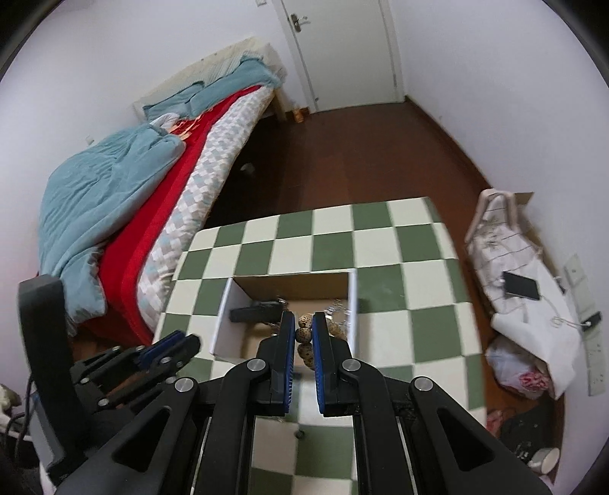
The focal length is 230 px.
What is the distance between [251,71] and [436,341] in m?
2.010

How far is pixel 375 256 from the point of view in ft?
1.221

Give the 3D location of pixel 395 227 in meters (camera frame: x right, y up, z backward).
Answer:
(0.165, 0.057, -0.395)

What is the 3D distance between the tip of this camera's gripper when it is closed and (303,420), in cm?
21.5

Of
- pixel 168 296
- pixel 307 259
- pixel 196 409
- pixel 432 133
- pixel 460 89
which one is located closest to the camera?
pixel 196 409

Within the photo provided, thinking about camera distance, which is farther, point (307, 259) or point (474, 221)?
point (474, 221)

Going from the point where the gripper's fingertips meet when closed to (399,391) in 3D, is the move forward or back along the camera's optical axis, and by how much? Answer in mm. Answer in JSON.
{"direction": "back", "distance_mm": 65}

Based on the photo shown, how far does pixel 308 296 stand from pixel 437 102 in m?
1.612

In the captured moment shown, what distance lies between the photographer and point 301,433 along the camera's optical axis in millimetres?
242

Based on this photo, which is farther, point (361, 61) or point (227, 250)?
point (361, 61)

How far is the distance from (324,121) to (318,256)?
5.854 feet

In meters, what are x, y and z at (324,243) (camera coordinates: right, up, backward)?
(0.038, 0.026, -0.414)

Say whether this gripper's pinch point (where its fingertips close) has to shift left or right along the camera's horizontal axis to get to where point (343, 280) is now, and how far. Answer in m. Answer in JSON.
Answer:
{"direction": "right", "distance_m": 0.052}

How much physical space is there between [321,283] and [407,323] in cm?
13.5

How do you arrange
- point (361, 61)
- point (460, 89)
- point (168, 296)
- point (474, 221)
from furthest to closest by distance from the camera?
1. point (361, 61)
2. point (460, 89)
3. point (474, 221)
4. point (168, 296)

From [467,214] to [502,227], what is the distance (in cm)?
35.4

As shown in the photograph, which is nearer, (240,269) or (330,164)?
(240,269)

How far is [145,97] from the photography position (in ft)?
5.188

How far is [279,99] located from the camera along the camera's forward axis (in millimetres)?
1770

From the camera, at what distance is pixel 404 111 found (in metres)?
1.607

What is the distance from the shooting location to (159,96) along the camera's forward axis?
5.201ft

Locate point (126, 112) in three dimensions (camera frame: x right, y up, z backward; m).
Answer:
(-1.933, 1.607, -1.643)

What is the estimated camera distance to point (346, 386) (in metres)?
0.070

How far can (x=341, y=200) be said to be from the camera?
3.655 ft

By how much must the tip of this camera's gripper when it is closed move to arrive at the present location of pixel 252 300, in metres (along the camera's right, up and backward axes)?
(-0.083, -0.033, -0.248)

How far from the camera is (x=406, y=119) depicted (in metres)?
1.498

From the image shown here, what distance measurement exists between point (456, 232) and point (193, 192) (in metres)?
1.019
